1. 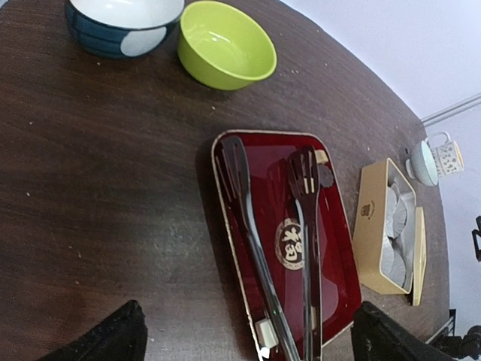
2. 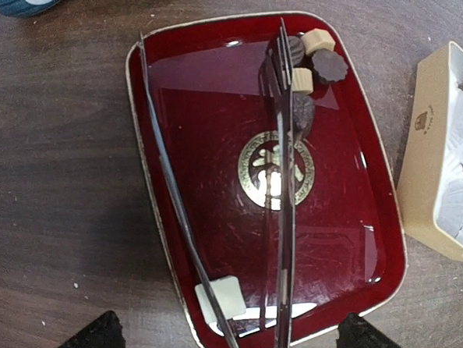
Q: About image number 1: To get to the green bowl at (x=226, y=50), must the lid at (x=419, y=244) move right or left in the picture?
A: Left
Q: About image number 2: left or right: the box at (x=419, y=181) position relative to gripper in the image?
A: Right
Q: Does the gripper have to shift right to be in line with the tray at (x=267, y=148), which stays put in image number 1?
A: Yes
